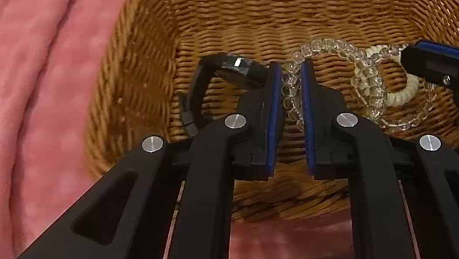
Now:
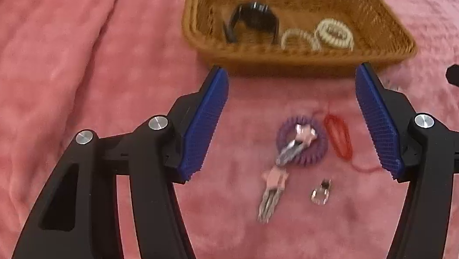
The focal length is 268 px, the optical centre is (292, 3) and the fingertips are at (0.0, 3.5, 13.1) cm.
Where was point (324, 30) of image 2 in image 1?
[374, 65]
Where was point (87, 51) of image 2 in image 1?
[9, 148]
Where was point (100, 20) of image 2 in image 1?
[24, 88]
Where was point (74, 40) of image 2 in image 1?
out of view
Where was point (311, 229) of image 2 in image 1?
out of view
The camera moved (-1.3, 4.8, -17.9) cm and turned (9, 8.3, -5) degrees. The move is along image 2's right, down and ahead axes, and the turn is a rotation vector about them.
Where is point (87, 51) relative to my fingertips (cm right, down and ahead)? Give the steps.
In image 1: (9, 148)
Lens distortion: too large to triangulate
Depth ≈ 22.0 cm
Right of the camera ≈ -21.7 cm
Down from the camera ≈ 5.1 cm
Offset = (right, down, depth) - fingertips = (-21.7, 5.1, 22.0) - (0.0, 3.5, 13.1) = (-21.7, 1.6, 8.9) cm
Between the fingers? no
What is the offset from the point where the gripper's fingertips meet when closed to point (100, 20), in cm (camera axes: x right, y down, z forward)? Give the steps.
In image 1: (24, 88)
Lens distortion: too large to triangulate
Depth ≈ 26.3 cm
Right of the camera ≈ -23.2 cm
Down from the camera ≈ 2.0 cm
Offset = (right, down, depth) - fingertips = (-23.2, 2.0, 26.3) - (0.0, 3.5, 13.1) = (-23.2, -1.5, 13.2) cm
Between the fingers? no
